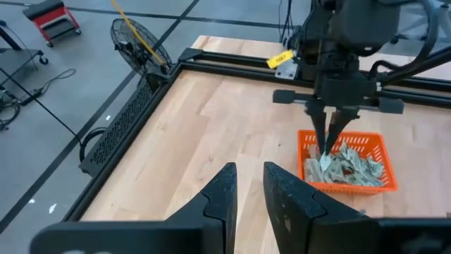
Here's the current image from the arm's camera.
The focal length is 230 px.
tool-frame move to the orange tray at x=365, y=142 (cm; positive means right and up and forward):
[+25.4, -11.6, +30.6]
